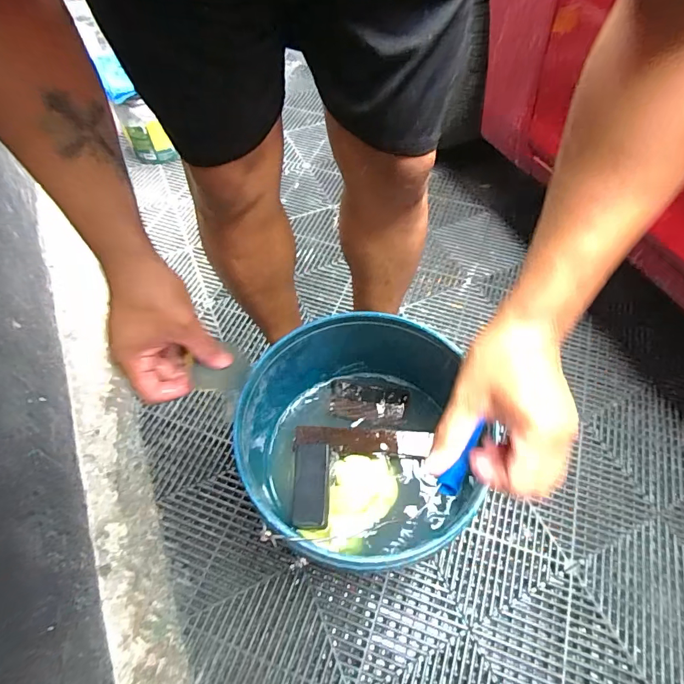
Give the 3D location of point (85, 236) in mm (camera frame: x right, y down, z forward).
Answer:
(-216, -90, 376)

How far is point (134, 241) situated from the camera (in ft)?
1.246

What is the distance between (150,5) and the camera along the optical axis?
40.2cm

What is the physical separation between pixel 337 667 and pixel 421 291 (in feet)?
2.439

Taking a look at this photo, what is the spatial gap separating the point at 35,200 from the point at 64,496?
0.856 metres

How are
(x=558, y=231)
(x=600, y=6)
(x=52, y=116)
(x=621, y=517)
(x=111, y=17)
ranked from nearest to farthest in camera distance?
(x=558, y=231)
(x=52, y=116)
(x=111, y=17)
(x=600, y=6)
(x=621, y=517)

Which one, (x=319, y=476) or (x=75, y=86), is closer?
(x=75, y=86)

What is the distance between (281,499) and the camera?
1.904 ft

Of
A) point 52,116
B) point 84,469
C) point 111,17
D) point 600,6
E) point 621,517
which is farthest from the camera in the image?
point 84,469

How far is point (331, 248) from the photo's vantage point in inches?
43.39

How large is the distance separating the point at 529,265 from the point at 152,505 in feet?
2.461

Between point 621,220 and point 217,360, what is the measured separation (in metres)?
0.357

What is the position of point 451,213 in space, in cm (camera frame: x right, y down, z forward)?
(30.8, -35.5, 117.5)

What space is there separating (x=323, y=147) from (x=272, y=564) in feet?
3.566

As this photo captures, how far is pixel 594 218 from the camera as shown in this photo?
0.279 m

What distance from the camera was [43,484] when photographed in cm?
67.9

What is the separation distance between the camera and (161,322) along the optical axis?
384mm

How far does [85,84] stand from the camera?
0.350 m

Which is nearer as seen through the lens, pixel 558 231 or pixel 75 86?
pixel 558 231

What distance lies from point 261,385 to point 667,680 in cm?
74.0

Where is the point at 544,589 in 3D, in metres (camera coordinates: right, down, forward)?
(0.332, 0.402, 0.674)

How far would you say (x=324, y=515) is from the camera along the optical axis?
0.555 meters

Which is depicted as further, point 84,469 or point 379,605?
point 84,469
